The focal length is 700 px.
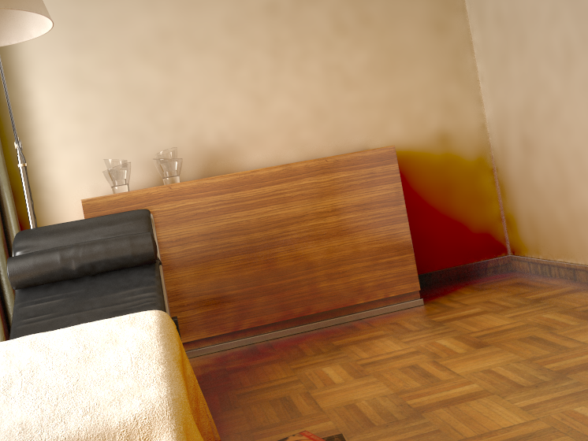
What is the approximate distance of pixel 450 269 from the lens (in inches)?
171

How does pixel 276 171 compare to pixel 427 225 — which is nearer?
pixel 276 171

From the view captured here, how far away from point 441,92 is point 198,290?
196 cm

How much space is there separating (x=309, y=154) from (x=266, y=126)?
0.31 metres

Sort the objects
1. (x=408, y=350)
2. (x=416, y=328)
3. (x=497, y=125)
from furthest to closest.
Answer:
(x=497, y=125) > (x=416, y=328) > (x=408, y=350)

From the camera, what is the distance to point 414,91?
14.0 ft

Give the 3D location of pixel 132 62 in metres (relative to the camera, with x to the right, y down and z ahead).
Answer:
(-0.92, -0.90, 3.96)

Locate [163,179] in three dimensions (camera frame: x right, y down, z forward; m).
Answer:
(-0.69, -0.22, 3.71)

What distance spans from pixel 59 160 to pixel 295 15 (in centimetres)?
160

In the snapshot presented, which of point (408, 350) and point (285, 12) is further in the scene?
point (285, 12)

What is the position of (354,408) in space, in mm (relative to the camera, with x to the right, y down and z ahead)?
(206, 640, 2404)

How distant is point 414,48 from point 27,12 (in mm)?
2613

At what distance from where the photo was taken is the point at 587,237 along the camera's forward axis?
3.56 meters

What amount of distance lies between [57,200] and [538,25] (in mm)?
2778

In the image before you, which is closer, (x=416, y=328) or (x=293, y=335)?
(x=416, y=328)

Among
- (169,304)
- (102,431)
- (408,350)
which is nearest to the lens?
(102,431)

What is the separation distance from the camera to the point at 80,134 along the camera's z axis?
391 cm

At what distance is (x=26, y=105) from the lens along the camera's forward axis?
12.7 feet

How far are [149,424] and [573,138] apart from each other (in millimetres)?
2767

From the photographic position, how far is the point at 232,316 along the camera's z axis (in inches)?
144

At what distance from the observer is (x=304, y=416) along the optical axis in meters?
2.41

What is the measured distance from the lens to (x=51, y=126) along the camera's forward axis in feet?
12.7

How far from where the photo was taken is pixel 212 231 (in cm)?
362
